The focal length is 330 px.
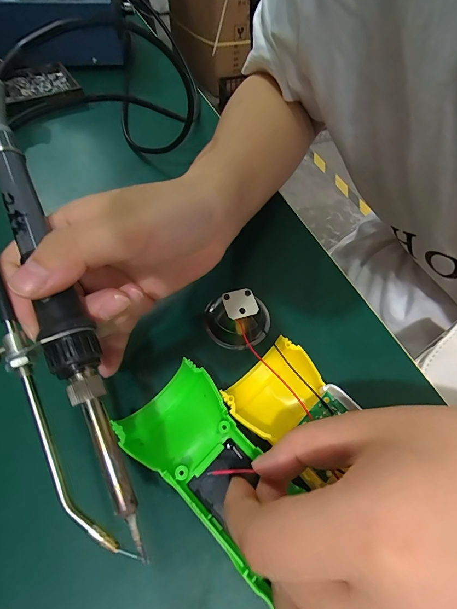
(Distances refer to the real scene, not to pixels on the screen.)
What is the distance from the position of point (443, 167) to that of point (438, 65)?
51 mm

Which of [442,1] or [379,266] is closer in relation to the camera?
[442,1]

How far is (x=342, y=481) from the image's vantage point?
4.16 inches

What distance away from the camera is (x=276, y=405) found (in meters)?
0.194

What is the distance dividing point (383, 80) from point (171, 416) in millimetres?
242

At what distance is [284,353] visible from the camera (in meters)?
0.196

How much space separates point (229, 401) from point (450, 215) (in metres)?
0.174

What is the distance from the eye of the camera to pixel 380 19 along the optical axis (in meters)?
0.180

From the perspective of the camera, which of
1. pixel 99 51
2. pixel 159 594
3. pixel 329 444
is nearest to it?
pixel 329 444

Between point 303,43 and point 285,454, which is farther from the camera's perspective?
point 303,43

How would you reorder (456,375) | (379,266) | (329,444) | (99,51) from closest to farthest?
(329,444) → (456,375) → (379,266) → (99,51)

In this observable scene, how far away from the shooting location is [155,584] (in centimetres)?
15.9

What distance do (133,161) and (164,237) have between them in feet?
0.707

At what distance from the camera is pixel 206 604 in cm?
15.5

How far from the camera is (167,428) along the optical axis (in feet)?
0.622

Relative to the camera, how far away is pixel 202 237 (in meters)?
0.175

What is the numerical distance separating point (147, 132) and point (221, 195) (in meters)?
0.231

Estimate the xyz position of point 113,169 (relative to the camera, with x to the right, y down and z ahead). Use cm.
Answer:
(-11.2, -13.2, 31.8)

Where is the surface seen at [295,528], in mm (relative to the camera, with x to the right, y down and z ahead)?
(20, 67, 103)

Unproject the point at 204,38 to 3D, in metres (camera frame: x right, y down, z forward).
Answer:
(-0.109, -1.237, 1.472)

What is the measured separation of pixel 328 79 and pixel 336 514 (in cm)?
25.4

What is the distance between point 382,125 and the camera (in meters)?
0.217

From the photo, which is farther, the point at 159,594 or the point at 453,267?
the point at 453,267
